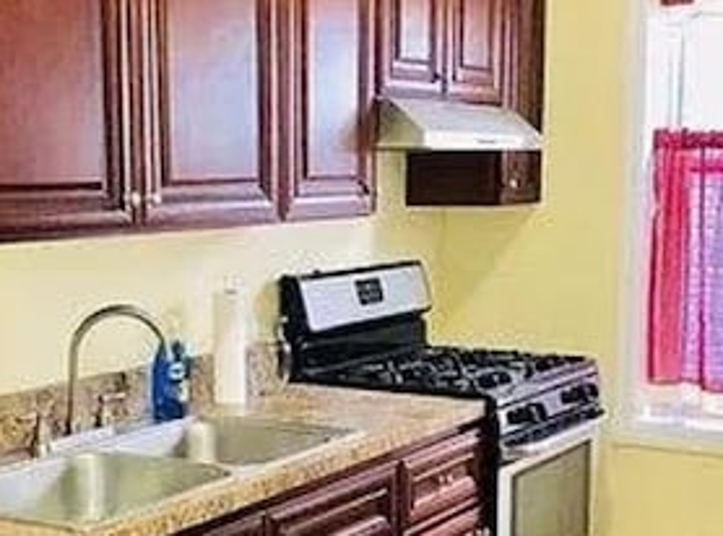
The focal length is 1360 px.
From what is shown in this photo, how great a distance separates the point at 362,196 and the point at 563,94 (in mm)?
1169

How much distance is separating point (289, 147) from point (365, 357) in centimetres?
101

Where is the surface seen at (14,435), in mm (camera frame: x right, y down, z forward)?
(-741, 357, 2850)

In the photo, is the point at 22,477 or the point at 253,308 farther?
the point at 253,308

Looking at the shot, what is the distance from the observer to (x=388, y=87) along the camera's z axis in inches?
143

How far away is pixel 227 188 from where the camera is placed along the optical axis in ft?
9.84

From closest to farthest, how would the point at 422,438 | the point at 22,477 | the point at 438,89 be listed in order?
1. the point at 22,477
2. the point at 422,438
3. the point at 438,89

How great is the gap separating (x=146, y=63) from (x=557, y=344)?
2.18 meters

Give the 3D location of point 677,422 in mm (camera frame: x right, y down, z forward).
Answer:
(1005, 497, 4405)

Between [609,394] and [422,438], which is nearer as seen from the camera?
[422,438]

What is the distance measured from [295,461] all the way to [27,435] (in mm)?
607

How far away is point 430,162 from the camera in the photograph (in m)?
4.32

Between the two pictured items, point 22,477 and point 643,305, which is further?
point 643,305

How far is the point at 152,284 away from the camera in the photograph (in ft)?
10.8

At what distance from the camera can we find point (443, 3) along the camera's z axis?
12.7 ft

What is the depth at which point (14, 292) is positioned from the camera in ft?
9.51

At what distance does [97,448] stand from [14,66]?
2.90 feet

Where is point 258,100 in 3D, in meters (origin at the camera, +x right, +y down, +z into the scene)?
(-0.23, -0.38, 3.09)

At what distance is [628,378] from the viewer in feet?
14.5

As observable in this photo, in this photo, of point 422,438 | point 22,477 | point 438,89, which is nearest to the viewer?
point 22,477

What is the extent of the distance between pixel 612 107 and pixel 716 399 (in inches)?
38.3

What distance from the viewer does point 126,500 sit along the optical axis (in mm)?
2836

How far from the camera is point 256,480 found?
102 inches
